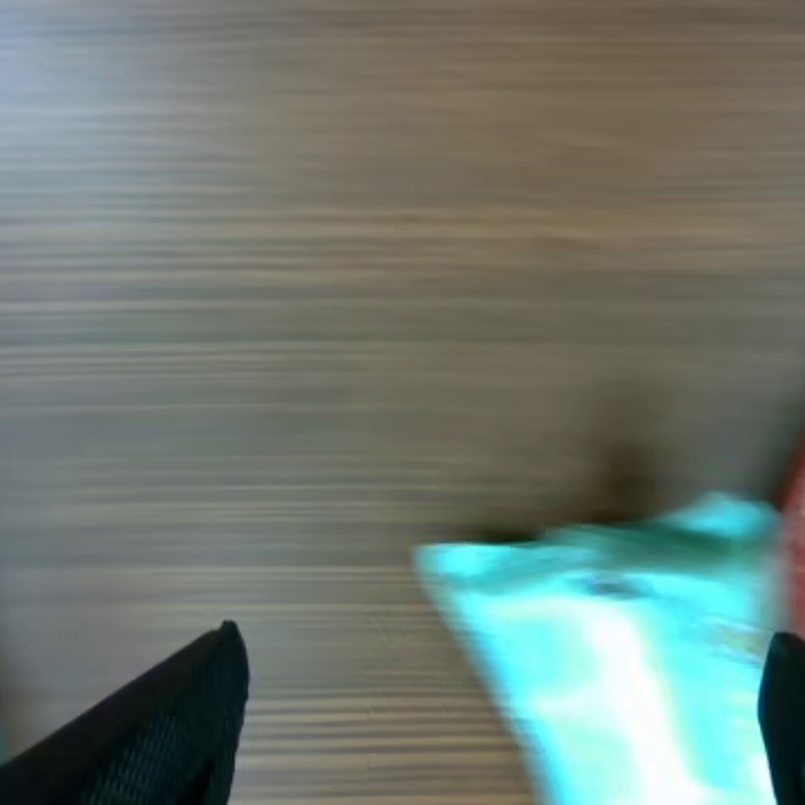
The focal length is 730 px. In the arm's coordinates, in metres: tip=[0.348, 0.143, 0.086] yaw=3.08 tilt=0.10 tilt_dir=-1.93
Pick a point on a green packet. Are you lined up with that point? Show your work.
Green packet: at (611, 618)
Spot straight below the gripper: (493, 413)
Offset right in the image ~ 0.028 m
Offset up in the image ~ -0.041 m
Image right, in the arm's axes = (cos(yaw), sin(yaw)) = (cos(3.08), sin(3.08)) = (-0.998, 0.062)
Image up, in the arm's axes = (-sin(yaw), cos(yaw)) = (-0.062, -0.998)
Move = offset right * image right + offset up * image up = 0.028 * (-0.998, 0.062) + (-0.041) * (-0.062, -0.998) = (-0.025, 0.043) m
Target = tip + move = (0.348, 0.143) + (-0.025, 0.043) = (0.323, 0.186) m
Distance to move = sqrt((-0.025)**2 + 0.043**2) = 0.050 m
Lined up (within 0.02 m)? 0.050 >= 0.02, so no
